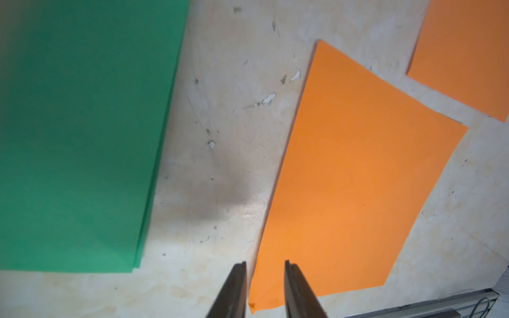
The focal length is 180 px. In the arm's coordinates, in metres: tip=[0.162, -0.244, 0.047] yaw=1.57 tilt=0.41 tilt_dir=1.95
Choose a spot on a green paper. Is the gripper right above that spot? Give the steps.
Green paper: pixel (89, 56)
Where the gripper would land: (242, 230)
Offset right in the picture ≈ -0.061 m
Offset up in the picture ≈ 0.095 m
Picture right, in the arm's axes = (cos(yaw), sin(yaw)) = (cos(1.57), sin(1.57)) = (0.001, 1.000)
Picture up, in the arm's axes = (-sin(yaw), cos(yaw)) = (-1.000, 0.001)
Move = offset right · picture right + offset up · picture up = -0.061 · (0.001, 1.000) + 0.095 · (-1.000, 0.001) = (-0.095, -0.061) m
Target = tip + move = (0.162, -0.244) + (-0.095, -0.061) = (0.067, -0.305) m
Length of the move = √((-0.095)² + (-0.061)²) = 0.113 m
Lined up (within 0.02 m)? 0.113 ≥ 0.02, so no
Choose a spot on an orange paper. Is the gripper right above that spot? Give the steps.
Orange paper: pixel (372, 146)
Where the gripper would land: (242, 230)
Offset right in the picture ≈ 0.108 m
Offset up in the picture ≈ 0.047 m
Picture right, in the arm's axes = (cos(yaw), sin(yaw)) = (cos(1.57), sin(1.57)) = (0.001, 1.000)
Picture up, in the arm's axes = (-sin(yaw), cos(yaw)) = (-1.000, 0.001)
Move = offset right · picture right + offset up · picture up = 0.108 · (0.001, 1.000) + 0.047 · (-1.000, 0.001) = (-0.047, 0.108) m
Target = tip + move = (0.162, -0.244) + (-0.047, 0.108) = (0.115, -0.136) m
Length of the move = √((-0.047)² + 0.108²) = 0.118 m
Lined up (within 0.02 m)? 0.118 ≥ 0.02, so no
